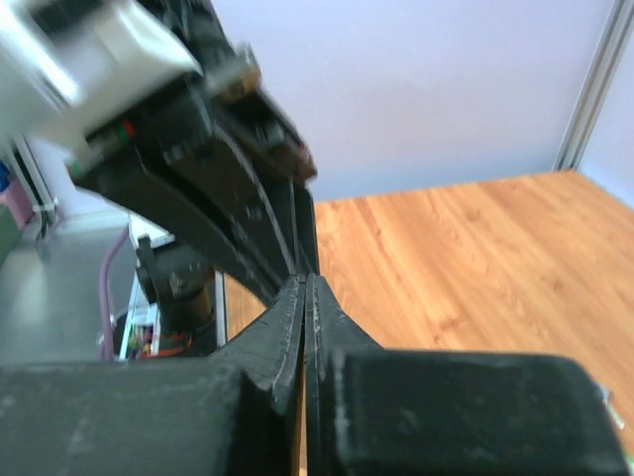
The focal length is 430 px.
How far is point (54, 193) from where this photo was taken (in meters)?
0.727

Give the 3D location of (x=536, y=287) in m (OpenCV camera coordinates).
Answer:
(0.309, 0.069, 0.604)

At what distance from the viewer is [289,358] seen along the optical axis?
7.9cm

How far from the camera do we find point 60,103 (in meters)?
0.102

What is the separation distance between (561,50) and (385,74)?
1.067 ft

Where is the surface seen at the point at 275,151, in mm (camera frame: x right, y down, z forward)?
(-18, -38, 187)

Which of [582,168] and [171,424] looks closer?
[171,424]

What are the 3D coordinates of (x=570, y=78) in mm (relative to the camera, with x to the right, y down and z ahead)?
(472, -297, 796)

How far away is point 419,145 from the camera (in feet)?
2.667

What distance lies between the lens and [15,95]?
0.097 m

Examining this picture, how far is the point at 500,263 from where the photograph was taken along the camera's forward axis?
64.3 centimetres

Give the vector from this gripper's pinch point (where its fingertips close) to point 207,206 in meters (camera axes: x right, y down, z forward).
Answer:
(-0.033, -0.029, 0.015)

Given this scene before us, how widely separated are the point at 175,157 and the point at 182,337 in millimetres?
433

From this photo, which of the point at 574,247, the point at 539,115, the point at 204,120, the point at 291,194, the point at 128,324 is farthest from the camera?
the point at 539,115

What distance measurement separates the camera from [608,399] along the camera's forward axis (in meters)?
0.465

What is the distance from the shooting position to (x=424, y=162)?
83.7 centimetres

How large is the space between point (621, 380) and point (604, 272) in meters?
0.194

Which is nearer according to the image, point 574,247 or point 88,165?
point 88,165

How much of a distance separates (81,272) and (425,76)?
647mm

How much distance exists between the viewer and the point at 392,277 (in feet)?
2.041

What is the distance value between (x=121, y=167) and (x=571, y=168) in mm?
968

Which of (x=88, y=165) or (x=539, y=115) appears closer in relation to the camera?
(x=88, y=165)

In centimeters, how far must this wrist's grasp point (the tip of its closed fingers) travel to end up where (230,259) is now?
4.2

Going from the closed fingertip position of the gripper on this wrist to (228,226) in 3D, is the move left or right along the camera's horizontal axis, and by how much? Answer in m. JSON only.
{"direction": "left", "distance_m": 0.026}

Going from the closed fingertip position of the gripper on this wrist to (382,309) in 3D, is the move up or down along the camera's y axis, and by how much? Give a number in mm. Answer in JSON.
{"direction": "down", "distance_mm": 79}

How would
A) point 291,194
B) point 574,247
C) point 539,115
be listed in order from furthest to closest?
point 539,115 → point 574,247 → point 291,194

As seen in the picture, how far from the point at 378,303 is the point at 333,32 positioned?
42.4cm
